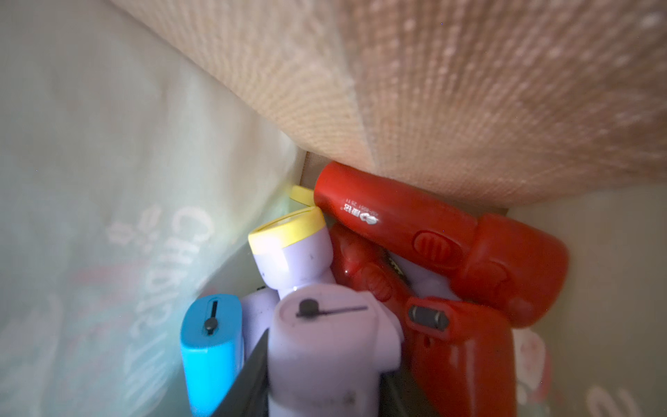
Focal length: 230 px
1. Depth to the lilac flashlight at (325, 335), please. I need it in cm.
It's roughly 6.6 centimetres from the lens.
2. Can you tell me whether point (142, 106) or point (175, 220) is closer to the camera?
Point (142, 106) is in front.
3. Tell me how far into the scene point (484, 228) sits, measured from the camera. I need it in cm.
It's roughly 10.6 centimetres from the lens.
4. Depth to point (198, 349), please. I need it in cm.
About 11.1 centimetres from the camera.
5. How far would I have to move to get from the lilac flashlight at (325, 335) to point (498, 349) in a straight line, in cm?
Just about 7.0 centimetres.
